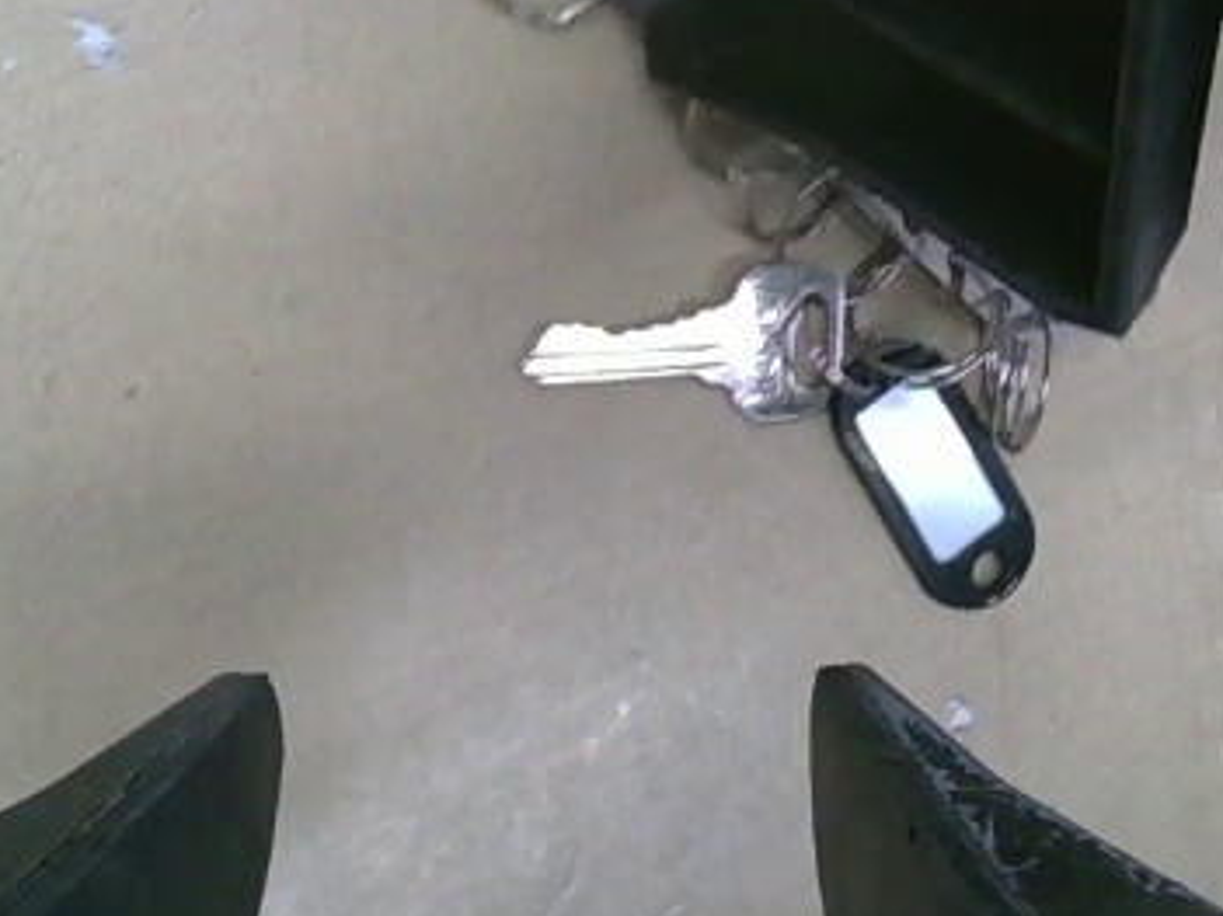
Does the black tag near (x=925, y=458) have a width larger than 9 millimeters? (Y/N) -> Y
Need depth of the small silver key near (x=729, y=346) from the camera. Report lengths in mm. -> 228 millimeters
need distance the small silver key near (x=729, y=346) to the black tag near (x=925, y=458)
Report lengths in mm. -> 37 millimeters
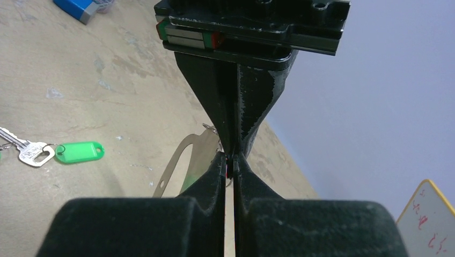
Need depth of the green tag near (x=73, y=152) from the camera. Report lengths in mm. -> 238 millimeters
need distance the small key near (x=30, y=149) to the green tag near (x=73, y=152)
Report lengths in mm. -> 34 millimeters
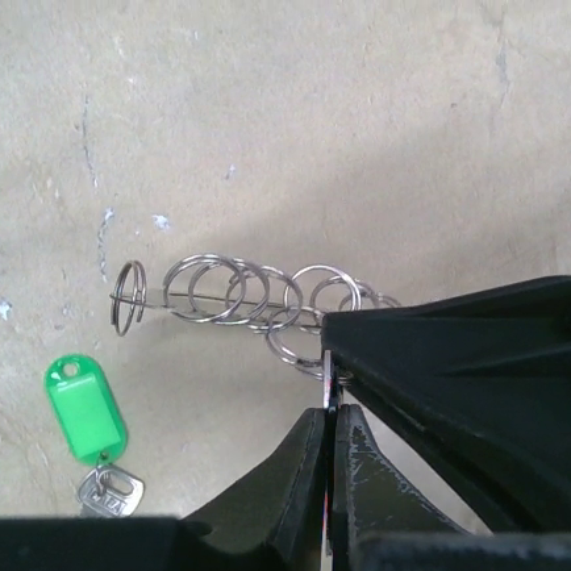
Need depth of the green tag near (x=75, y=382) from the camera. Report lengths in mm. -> 233 millimeters
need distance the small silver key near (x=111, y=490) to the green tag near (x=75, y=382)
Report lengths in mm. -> 49 millimeters
